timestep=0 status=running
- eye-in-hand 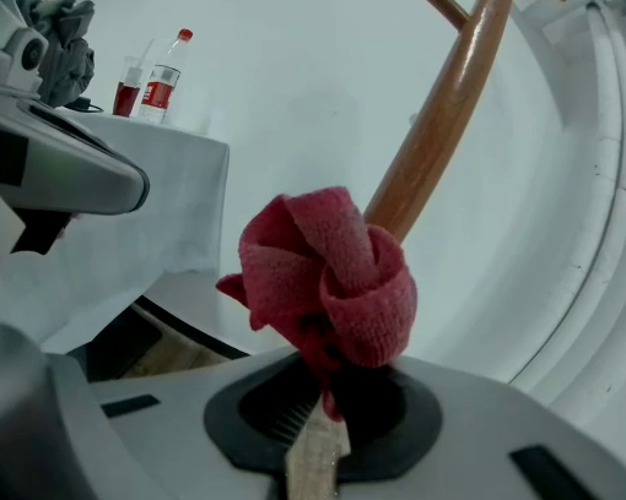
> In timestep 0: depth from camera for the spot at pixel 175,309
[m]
The camera is 0.555 m from the spot at pixel 175,309.
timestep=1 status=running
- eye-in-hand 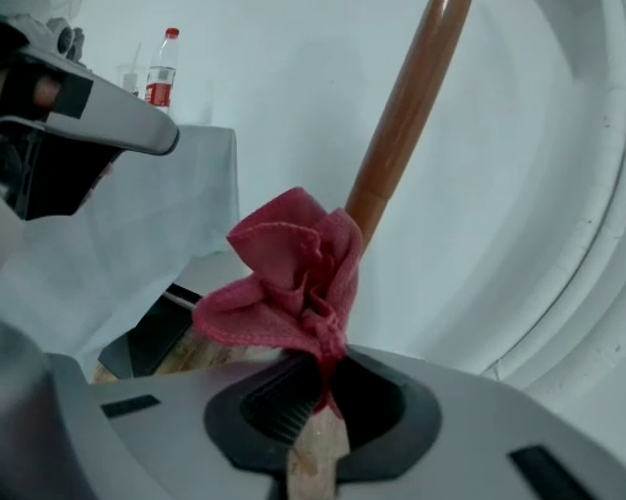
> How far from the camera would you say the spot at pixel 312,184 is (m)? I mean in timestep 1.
Close to 0.388 m.
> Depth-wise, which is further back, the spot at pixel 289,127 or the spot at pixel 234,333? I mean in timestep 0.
Looks like the spot at pixel 234,333.
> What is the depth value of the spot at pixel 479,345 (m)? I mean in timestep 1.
About 0.449 m.
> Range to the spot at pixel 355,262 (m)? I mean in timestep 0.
Looks like 0.064 m.
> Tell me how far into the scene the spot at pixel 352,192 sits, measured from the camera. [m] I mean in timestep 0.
Maybe 0.334 m.
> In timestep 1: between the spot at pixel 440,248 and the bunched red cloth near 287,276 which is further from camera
The spot at pixel 440,248 is further.
